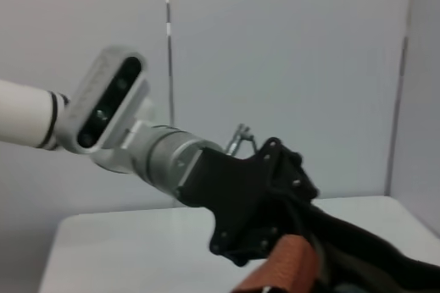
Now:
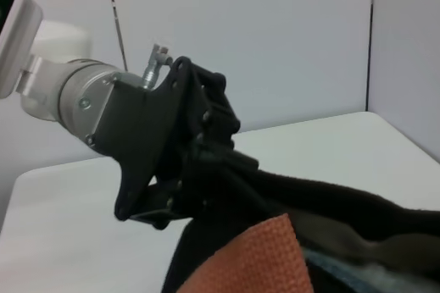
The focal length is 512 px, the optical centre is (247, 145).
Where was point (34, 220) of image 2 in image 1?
[76, 261]
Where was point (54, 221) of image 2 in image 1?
[95, 264]
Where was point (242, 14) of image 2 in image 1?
[282, 96]
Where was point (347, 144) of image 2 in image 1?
[367, 223]
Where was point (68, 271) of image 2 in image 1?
out of view
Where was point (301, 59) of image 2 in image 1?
[331, 141]
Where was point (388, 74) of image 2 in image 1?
[410, 164]
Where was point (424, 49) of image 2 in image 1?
out of view
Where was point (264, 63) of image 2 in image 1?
[297, 141]
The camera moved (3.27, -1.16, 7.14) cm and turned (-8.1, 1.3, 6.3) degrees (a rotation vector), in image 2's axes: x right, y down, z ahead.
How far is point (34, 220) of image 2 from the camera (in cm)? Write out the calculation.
Same point in image 1: (76, 261)
Lens distortion: small
With the camera's turn undone = (76, 261) rotated by (8.1, -1.3, -6.3) degrees = (77, 206)
Shift in x = 77 - 34 = 43 px
Pixels from centre = 77 - 247 = -170 px
Depth = (focal length × move right - pixels from centre × move ahead) / shift = (512 × 3.27 - (-170) × 7.14) / 43 = (1674.24 - (-1213.8)) / 43 = 2888.04 / 43 = 67.2 cm
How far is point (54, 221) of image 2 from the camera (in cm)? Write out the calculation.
Same point in image 1: (95, 264)
Lens distortion: small
With the camera's turn undone = (95, 264) rotated by (8.1, -1.3, -6.3) degrees = (96, 206)
Shift in x = 96 - 54 = 42 px
Pixels from centre = 96 - 247 = -151 px
Depth = (focal length × move right - pixels from centre × move ahead) / shift = (512 × 3.27 - (-151) × 7.14) / 42 = (1674.24 - (-1078.14)) / 42 = 2752.38 / 42 = 65.5 cm
